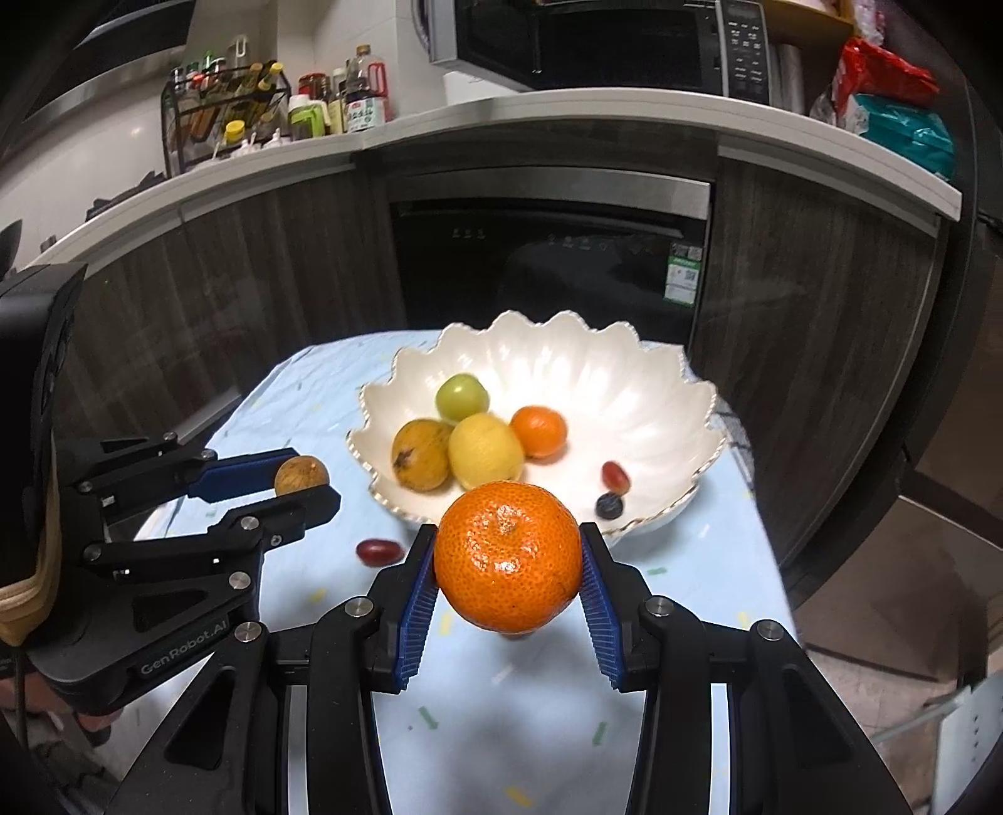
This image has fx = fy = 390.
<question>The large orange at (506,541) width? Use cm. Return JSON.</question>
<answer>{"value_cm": 4.0}</answer>
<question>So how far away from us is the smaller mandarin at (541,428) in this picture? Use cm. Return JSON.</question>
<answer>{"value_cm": 29.8}</answer>
